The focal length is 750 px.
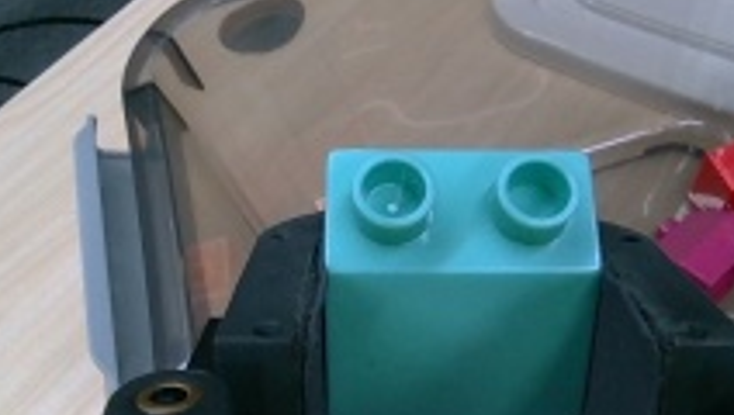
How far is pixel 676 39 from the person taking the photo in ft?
1.134

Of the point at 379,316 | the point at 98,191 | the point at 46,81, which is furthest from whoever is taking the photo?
the point at 46,81

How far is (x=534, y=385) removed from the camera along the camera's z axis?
0.306 feet

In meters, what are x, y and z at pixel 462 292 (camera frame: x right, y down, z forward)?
(0.012, 0.010, 0.090)

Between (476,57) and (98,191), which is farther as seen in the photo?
(476,57)

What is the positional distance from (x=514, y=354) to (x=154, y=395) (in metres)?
0.044

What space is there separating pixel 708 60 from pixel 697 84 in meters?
0.014

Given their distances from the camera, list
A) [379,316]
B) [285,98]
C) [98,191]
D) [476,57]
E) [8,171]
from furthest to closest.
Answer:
1. [8,171]
2. [476,57]
3. [285,98]
4. [98,191]
5. [379,316]

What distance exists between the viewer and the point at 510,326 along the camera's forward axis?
0.300 ft

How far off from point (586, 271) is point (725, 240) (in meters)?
0.197

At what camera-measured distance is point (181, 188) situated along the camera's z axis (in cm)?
21.2

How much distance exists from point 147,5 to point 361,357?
0.403 m

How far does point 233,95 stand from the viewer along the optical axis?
25.7 cm

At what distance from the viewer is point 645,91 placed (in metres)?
0.338

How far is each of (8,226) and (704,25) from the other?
347 mm

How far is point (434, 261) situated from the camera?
0.090 m

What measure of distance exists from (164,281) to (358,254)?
10.8 cm

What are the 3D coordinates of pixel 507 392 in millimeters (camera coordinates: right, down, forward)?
(18, 23, 94)

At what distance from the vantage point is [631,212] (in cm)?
31.2

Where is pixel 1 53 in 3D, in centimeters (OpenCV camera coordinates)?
(-68.5, -28.8, 143.8)

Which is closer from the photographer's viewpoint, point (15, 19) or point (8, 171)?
point (8, 171)

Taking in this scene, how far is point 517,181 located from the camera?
9.5 cm

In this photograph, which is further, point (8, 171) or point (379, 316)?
point (8, 171)
